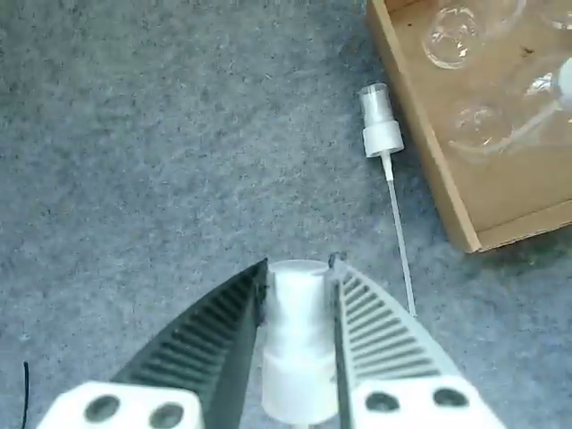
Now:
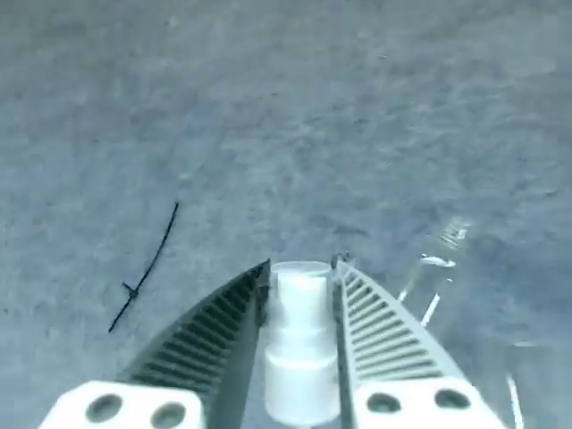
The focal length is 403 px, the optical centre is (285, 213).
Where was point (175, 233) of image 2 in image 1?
[35, 390]
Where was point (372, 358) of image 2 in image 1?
on the gripper
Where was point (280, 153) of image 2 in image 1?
[103, 289]
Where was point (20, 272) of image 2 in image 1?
out of view
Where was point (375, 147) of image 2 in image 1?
[183, 261]
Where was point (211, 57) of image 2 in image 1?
[12, 220]
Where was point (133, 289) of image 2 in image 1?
out of view
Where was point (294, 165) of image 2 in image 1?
[119, 297]
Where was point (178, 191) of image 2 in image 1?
[24, 351]
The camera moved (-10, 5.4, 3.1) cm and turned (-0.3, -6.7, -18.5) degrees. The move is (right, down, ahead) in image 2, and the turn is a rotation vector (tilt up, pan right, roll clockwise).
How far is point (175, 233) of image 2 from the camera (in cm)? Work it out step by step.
In image 1: (35, 390)
Lens distortion: small
Without the rotation = (35, 390) rotated by (0.3, 6.7, 18.5) degrees = (57, 301)
Disparity in x = 57 − 175 = -118 px
Pixels from centre = 57 − 285 = -228 px
Depth = (focal length × move right − pixels from centre × move ahead) / disparity = (403 × (-10) − (-228) × 3.1) / (-118) = (-4030 − (-706.8)) / (-118) = -3323.2 / (-118) = 28.2 cm
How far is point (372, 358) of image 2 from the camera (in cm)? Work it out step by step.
In image 1: it moves with the camera, so can't triangulate
Estimated depth ≈ 9.0 cm
